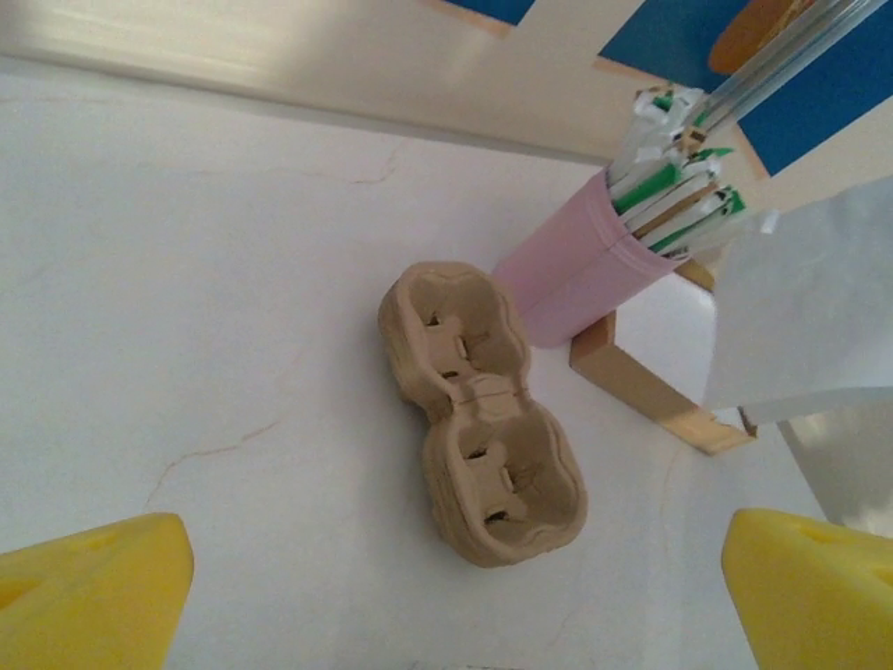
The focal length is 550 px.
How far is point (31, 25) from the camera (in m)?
0.39
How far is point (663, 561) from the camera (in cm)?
49.6
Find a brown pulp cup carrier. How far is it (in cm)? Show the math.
Location: (507, 489)
Edge pixels: (429, 263), (527, 557)
Size in the image = √((527 - 429)² + (557 - 263)²) = 310 px
Real size ≈ 21.0 cm
Distance = focal length · real size / size in the image = 550 · 21.0 / 310 = 37.3 cm
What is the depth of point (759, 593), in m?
0.08
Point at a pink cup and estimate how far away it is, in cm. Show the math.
Location: (581, 264)
Edge pixels: (541, 226), (612, 309)
Size in the image = √((612 - 541)² + (309 - 226)²) = 109 px
Real size ≈ 9.6 cm
Distance = focal length · real size / size in the image = 550 · 9.6 / 109 = 48.4 cm
